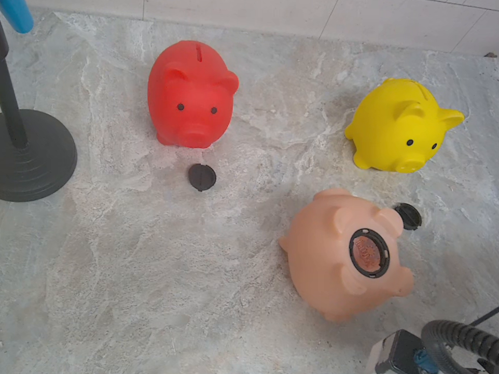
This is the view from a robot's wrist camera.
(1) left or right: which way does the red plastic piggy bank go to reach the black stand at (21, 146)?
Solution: Left.
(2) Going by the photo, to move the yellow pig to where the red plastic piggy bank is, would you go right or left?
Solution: Left.
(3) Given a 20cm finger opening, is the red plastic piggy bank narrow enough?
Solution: Yes.
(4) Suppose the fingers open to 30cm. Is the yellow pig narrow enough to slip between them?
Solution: Yes.
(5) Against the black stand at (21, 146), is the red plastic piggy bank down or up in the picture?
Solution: Up.
